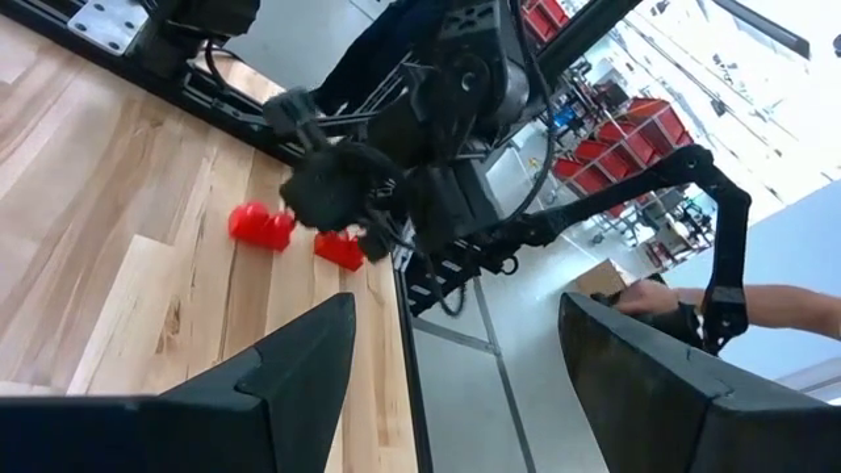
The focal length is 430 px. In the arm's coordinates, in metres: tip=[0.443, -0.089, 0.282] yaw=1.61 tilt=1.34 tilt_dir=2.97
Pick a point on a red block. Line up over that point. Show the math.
Red block: at (258, 229)
Going straight down, the gripper lands: below the image
Error right in the image ≈ -0.017 m
Error up in the image ≈ 0.295 m
Image right, in the arm's axes = (cos(yaw), sin(yaw)) = (cos(1.61), sin(1.61)) = (-0.039, 0.999)
Image up, in the arm's axes = (-sin(yaw), cos(yaw)) = (-0.999, -0.039)
Move = error right × image right + error up × image up = -0.017 × (-0.039, 0.999) + 0.295 × (-0.999, -0.039) = (-0.294, -0.028) m
Goal = tip + move = (0.443, -0.089) + (-0.294, -0.028) = (0.149, -0.117) m
Distance to move = √((-0.294)² + (-0.028)²) = 0.295 m
Lined up before the move (within 0.02 m)? 0.295 ≥ 0.02, so no
